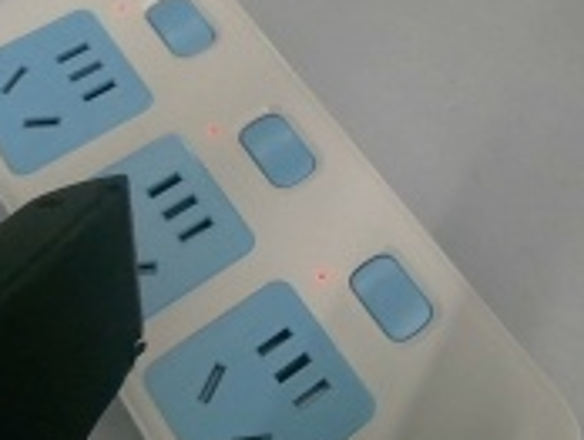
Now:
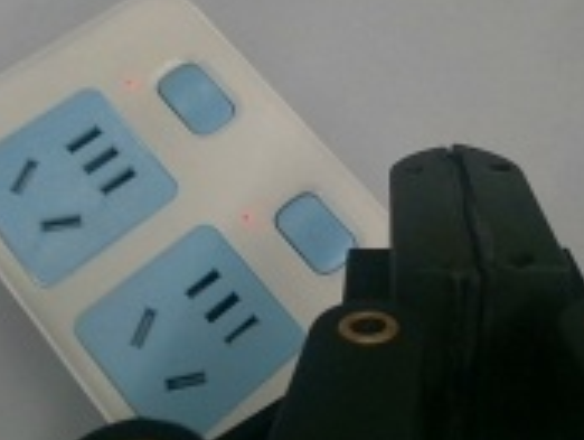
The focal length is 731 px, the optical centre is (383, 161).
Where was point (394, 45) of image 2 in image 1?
[385, 8]
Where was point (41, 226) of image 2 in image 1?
[24, 124]
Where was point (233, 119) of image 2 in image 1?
[212, 44]
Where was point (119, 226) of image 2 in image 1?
[94, 129]
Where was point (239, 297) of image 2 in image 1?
[197, 200]
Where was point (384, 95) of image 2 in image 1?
[370, 52]
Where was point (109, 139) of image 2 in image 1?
[95, 54]
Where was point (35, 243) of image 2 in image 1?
[15, 137]
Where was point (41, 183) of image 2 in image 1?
[29, 87]
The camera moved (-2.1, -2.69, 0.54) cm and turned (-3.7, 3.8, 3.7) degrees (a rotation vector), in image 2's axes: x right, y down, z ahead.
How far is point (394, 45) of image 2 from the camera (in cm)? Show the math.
Match in image 1: (385, 8)
Lens distortion: small
Without the rotation = (385, 8) rotated by (3.7, -3.8, -3.7) degrees = (325, -41)
Shift in y = -41 - 45 = -86 px
Pixels from centre = -41 - 161 = -202 px
Depth = (focal length × move down - pixels from centre × move ahead) / shift = (731 × (-2.69) - (-202) × 0.54) / (-86) = (-1966.39 - (-109.08)) / (-86) = -1857.31 / (-86) = 21.6 cm
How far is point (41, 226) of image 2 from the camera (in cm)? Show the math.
Match in image 1: (24, 124)
Lens distortion: small
Without the rotation = (24, 124) rotated by (3.7, -3.8, -3.7) degrees = (-43, 100)
Shift in y = 100 - 226 = -126 px
Pixels from centre = 100 - 161 = -61 px
Depth = (focal length × move down - pixels from centre × move ahead) / shift = (731 × (-2.69) - (-61) × 0.54) / (-126) = (-1966.39 - (-32.94)) / (-126) = -1933.45 / (-126) = 15.3 cm
